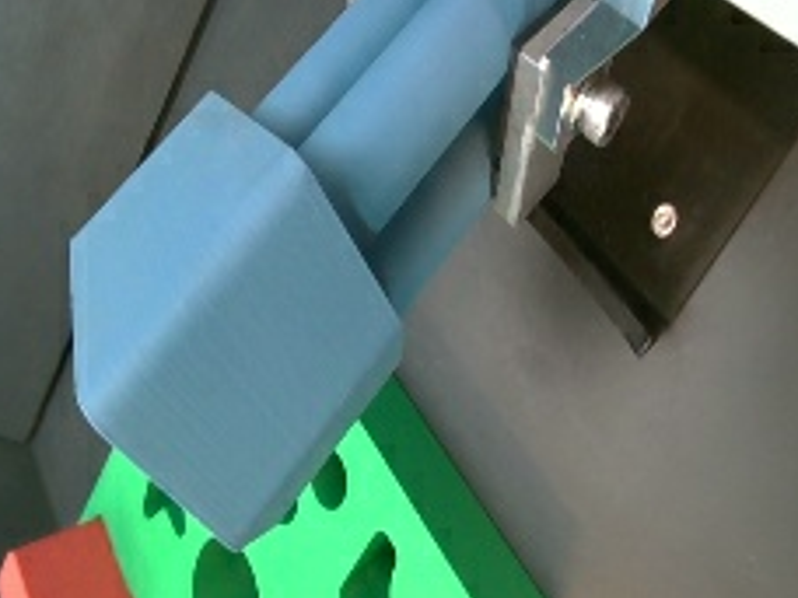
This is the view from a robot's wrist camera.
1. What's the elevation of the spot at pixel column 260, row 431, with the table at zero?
It's 0.194 m up.
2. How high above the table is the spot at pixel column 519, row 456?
Its height is 0.000 m.
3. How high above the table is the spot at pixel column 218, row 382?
It's 0.203 m up.
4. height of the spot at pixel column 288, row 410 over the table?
Its height is 0.190 m.
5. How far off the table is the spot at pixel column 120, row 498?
It's 0.049 m up.
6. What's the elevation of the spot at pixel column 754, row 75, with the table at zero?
Its height is 0.016 m.
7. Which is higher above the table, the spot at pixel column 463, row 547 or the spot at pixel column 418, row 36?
The spot at pixel column 418, row 36 is higher.
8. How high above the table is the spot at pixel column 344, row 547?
Its height is 0.049 m.
